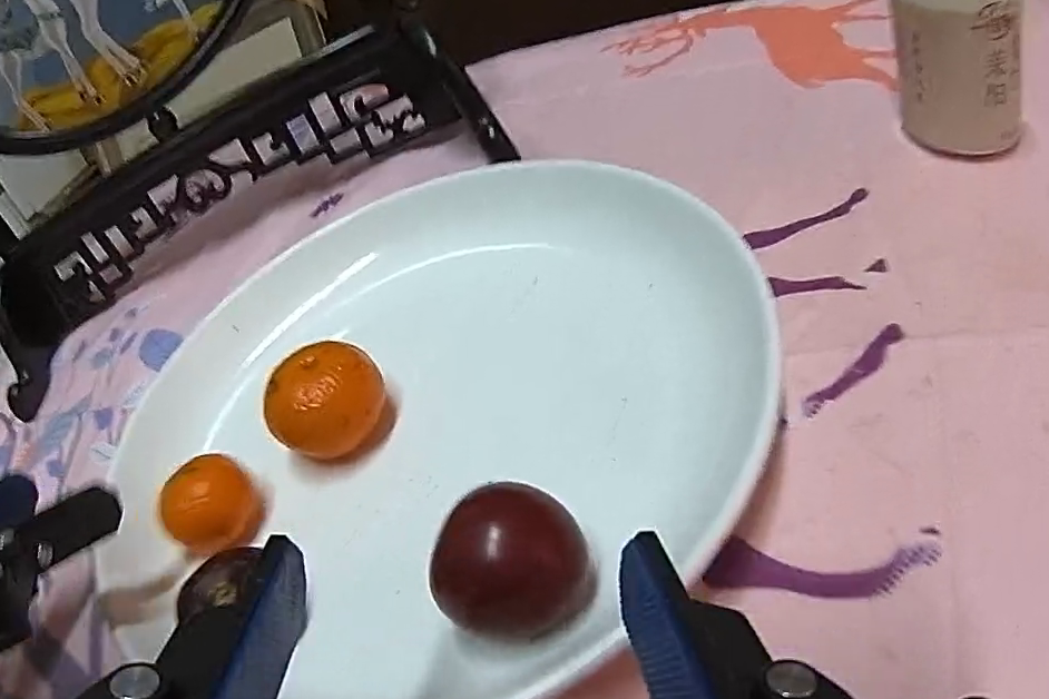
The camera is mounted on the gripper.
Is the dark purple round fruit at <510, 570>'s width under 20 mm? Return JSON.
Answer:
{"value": false}
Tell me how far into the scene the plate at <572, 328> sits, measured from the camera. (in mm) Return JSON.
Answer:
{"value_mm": 253}
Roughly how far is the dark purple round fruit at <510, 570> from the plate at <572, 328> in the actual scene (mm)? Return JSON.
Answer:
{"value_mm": 118}
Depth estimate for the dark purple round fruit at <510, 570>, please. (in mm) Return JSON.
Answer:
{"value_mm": 158}
